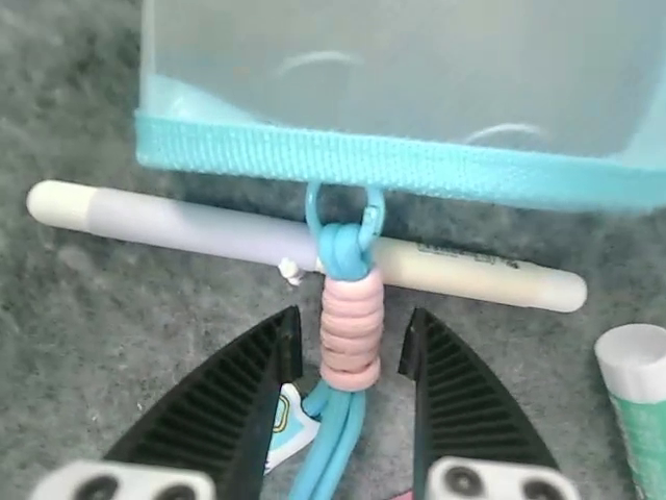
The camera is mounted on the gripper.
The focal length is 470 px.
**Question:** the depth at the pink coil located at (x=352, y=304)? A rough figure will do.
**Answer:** I'd estimate 11 centimeters.

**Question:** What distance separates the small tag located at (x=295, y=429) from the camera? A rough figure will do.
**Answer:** 14 centimeters from the camera.

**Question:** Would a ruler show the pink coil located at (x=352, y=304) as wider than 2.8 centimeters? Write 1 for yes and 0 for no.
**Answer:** 0

